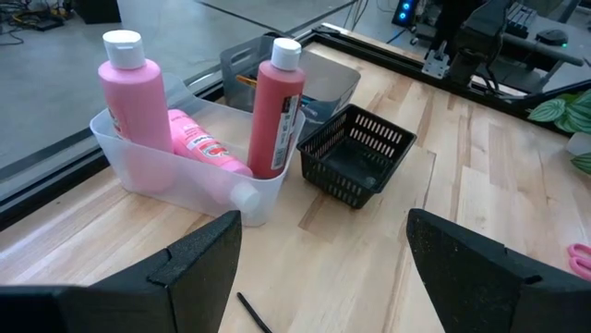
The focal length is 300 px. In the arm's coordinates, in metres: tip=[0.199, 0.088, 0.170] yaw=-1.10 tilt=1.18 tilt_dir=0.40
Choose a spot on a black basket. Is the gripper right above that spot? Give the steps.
Black basket: pixel (354, 151)
Spot straight below the gripper: below the picture
Error right in the picture ~ 0.104 m
Error up in the picture ~ 0.281 m
Picture right, in the arm's axes = (cos(yaw), sin(yaw)) = (cos(-1.10), sin(-1.10)) = (0.454, -0.891)
Picture up, in the arm's axes = (-sin(yaw), cos(yaw)) = (0.891, 0.454)
Move = error right * picture right + error up * picture up = 0.104 * (0.454, -0.891) + 0.281 * (0.891, 0.454) = (0.298, 0.035) m
New position = tip + move = (0.199, 0.088) + (0.298, 0.035) = (0.497, 0.123) m
Length of the move = sqrt(0.298**2 + 0.035**2) = 0.300 m
Lined up (within 0.02 m)? 0.300 >= 0.02, so no
